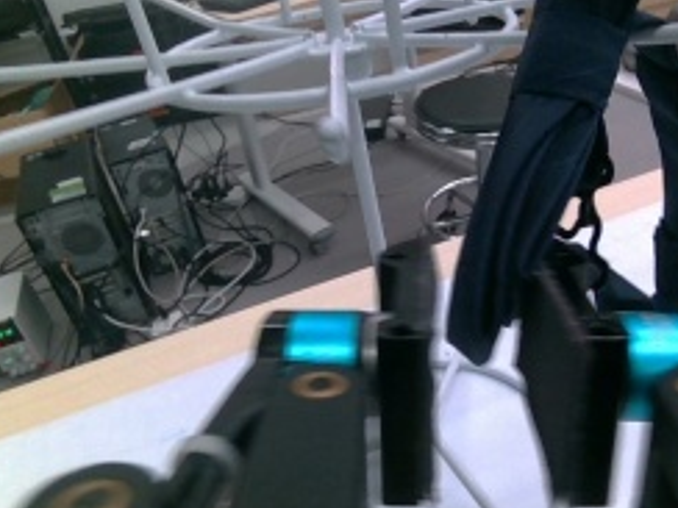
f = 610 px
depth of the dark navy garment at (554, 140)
0.09 m
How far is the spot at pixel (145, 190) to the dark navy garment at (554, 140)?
1.60 m
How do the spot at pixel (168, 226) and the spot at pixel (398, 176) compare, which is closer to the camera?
The spot at pixel (168, 226)
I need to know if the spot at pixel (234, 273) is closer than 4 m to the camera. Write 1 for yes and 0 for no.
1
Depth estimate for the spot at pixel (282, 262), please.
1.71 m
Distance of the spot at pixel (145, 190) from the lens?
1.60 m
